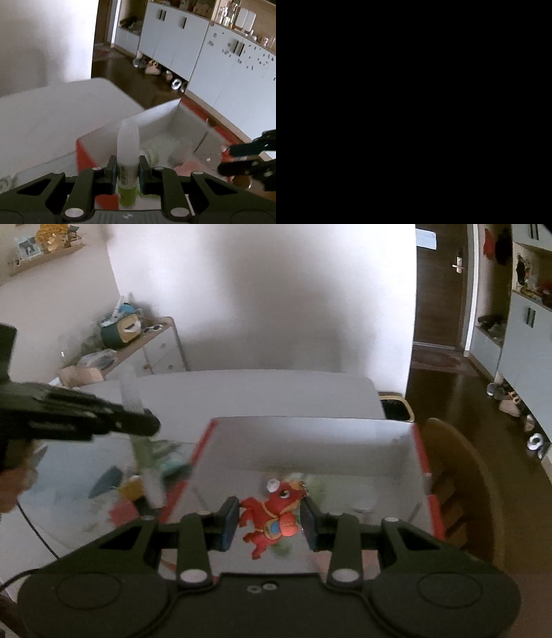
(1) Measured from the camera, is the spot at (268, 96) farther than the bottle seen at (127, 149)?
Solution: yes
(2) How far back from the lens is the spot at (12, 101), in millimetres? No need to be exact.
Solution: That's 436 mm.
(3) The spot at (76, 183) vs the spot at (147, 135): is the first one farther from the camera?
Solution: no
